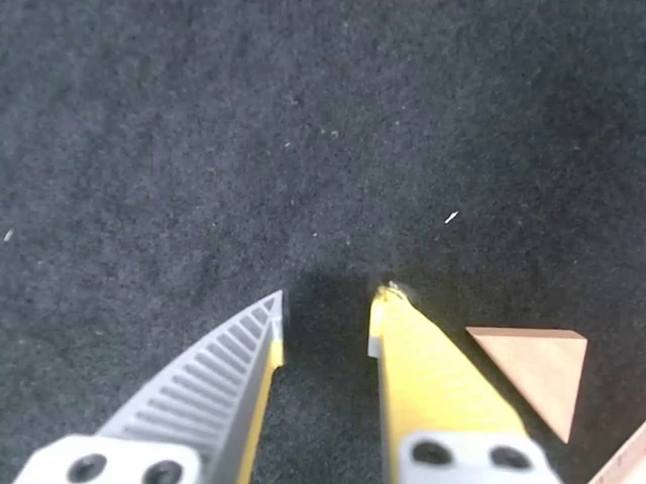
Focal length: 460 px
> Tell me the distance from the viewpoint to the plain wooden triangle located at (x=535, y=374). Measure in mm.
The distance between the lens and the plain wooden triangle located at (x=535, y=374) is 133 mm.
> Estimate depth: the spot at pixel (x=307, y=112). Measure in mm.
The image puts the spot at pixel (x=307, y=112) at a depth of 121 mm.
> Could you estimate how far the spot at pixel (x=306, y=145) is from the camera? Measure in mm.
Along the camera's viewing axis, the spot at pixel (x=306, y=145) is 123 mm out.
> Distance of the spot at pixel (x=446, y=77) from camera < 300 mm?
Yes.
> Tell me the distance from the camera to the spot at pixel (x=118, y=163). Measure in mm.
The estimated depth of the spot at pixel (x=118, y=163) from the camera is 121 mm.
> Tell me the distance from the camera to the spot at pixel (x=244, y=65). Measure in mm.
The distance from the camera to the spot at pixel (x=244, y=65) is 118 mm.
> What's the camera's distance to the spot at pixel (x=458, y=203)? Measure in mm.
The camera's distance to the spot at pixel (x=458, y=203) comes out to 128 mm.
